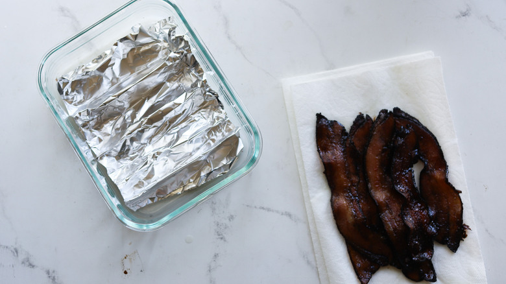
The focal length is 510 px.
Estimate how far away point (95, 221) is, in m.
0.515
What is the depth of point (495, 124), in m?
0.534
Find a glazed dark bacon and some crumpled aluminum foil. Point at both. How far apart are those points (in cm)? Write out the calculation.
Glazed dark bacon: at (349, 193), depth: about 52.2 cm
Crumpled aluminum foil: at (151, 115), depth: about 49.9 cm
Difference in the image plane: about 21.3 cm
Depth difference = 52.2 - 49.9 = 2.3 cm
Total distance = sqrt(difference in the image plane^2 + depth difference^2) = sqrt(21.3^2 + 2.3^2) = 21.4 cm
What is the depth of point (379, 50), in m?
0.535
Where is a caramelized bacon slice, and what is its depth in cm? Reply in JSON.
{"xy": [392, 196], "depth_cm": 52.0}
